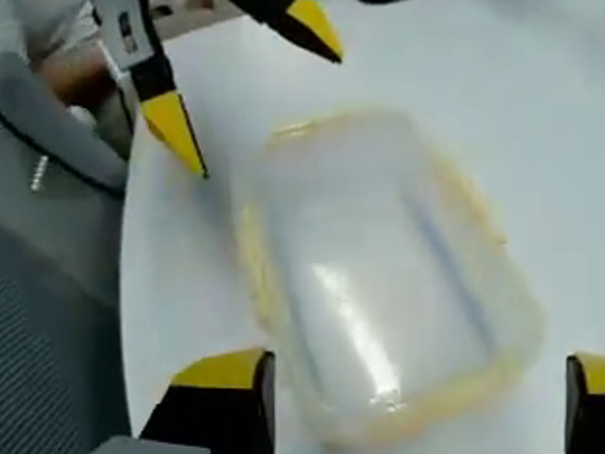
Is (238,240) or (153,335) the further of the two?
(238,240)

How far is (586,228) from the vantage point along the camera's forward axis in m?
0.232

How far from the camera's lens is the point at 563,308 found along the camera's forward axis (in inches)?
8.09

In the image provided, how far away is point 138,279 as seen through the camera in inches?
11.30

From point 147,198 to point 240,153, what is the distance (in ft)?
0.297

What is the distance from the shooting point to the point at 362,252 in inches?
10.38

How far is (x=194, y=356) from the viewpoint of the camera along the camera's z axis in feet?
0.795

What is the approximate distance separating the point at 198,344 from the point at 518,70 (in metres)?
0.384

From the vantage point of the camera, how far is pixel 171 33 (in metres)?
0.843

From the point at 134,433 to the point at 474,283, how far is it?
0.768ft

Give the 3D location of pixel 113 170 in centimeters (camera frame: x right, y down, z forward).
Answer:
(-18.1, -4.5, 35.4)

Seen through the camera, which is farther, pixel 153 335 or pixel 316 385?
pixel 153 335

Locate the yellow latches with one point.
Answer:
(478,228)

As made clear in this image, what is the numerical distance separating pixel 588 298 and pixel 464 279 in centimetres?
8.1

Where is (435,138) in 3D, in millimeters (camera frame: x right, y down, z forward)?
(107, -72, 314)

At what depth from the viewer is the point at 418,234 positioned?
0.859 ft

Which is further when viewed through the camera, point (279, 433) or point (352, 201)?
point (352, 201)

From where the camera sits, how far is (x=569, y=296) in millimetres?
209
